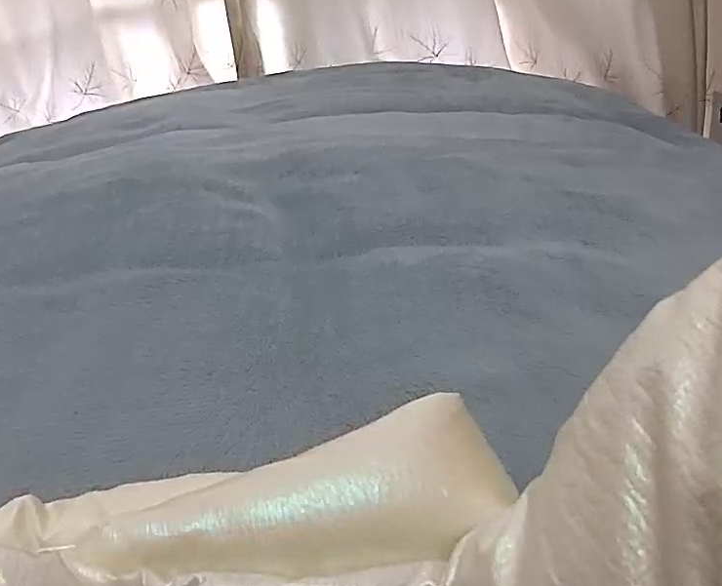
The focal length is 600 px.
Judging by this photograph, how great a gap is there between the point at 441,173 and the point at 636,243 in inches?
5.76

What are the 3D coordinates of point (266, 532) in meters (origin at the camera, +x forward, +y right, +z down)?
(0.109, -0.018, 0.047)

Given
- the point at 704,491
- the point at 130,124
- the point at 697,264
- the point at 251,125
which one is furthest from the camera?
the point at 130,124

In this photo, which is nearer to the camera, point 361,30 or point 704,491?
point 704,491

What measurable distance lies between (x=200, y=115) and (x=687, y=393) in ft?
2.280

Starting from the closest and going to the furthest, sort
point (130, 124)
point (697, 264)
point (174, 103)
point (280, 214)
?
point (697, 264) < point (280, 214) < point (130, 124) < point (174, 103)

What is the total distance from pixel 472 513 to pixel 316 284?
0.172 metres

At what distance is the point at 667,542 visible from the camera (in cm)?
7.0

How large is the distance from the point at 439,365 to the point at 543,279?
8.9cm

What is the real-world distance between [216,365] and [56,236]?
209mm

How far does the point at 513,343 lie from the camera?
227 millimetres

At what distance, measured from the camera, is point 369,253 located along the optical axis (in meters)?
0.299

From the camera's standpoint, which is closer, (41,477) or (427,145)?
(41,477)

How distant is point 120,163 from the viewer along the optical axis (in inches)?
19.72

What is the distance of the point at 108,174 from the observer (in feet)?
1.547

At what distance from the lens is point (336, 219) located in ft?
1.116

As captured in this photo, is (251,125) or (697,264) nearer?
(697,264)

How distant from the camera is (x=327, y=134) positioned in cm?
53.2

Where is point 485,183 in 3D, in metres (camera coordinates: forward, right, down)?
(0.396, 0.083, -0.076)

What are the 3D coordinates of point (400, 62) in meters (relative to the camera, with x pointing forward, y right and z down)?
(0.961, 0.072, -0.393)

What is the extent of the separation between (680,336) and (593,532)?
1.27 inches

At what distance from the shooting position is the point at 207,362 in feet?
0.729

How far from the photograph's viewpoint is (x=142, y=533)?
0.108 meters
